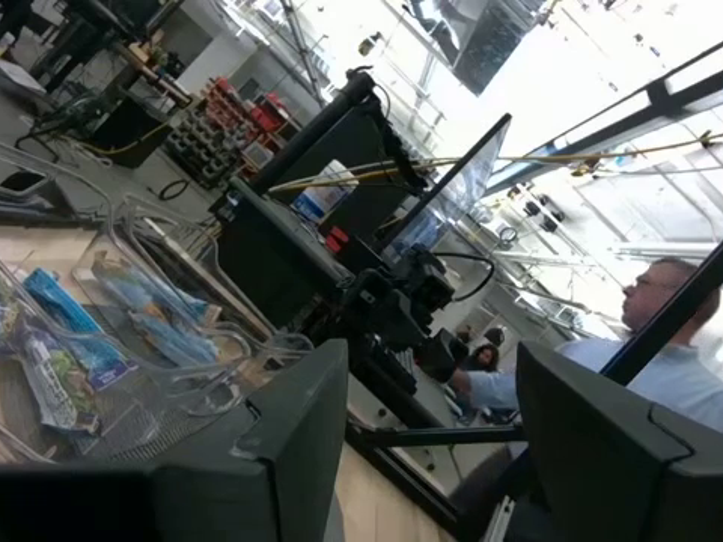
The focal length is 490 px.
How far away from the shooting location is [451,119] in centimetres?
431.2

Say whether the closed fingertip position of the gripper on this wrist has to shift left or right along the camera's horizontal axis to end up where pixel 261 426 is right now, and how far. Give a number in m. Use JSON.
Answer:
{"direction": "left", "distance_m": 0.030}

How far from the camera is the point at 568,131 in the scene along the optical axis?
12.116 ft

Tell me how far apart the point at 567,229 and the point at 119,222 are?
428.9 cm

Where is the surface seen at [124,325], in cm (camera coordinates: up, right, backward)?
(-4.9, -21.1, -44.5)

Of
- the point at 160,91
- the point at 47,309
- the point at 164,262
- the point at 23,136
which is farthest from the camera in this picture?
the point at 160,91

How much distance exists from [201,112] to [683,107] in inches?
124.87

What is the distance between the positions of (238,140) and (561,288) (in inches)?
117.19

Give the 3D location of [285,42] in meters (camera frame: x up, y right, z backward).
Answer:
(1.872, -0.619, -4.042)

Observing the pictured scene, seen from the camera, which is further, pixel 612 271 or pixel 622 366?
pixel 612 271

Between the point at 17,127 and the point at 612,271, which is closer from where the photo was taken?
the point at 17,127

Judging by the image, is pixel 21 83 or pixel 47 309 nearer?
pixel 47 309

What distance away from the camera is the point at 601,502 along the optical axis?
0.069 metres

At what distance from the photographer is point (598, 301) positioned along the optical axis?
13.742 feet

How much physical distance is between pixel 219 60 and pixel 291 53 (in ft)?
1.900

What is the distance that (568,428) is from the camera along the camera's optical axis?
78 millimetres

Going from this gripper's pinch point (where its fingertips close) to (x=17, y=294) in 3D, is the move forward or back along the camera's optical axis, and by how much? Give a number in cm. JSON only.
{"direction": "forward", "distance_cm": 27.0}

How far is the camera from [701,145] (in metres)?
3.270

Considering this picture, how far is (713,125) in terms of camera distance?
310.8 centimetres

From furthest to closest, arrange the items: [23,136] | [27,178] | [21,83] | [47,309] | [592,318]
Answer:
[592,318], [21,83], [23,136], [27,178], [47,309]

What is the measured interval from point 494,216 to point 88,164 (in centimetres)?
316.1

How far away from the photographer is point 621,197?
409.9 centimetres

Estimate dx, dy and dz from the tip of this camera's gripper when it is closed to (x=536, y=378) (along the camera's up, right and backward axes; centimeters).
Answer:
(0.0, 1.7, 1.8)

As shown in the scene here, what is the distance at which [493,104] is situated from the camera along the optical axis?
4.168 metres

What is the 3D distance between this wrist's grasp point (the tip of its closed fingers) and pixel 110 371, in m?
0.350

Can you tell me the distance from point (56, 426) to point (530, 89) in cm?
400.1

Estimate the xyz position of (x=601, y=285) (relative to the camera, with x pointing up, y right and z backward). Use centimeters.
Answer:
(-12.7, 212.8, -418.7)
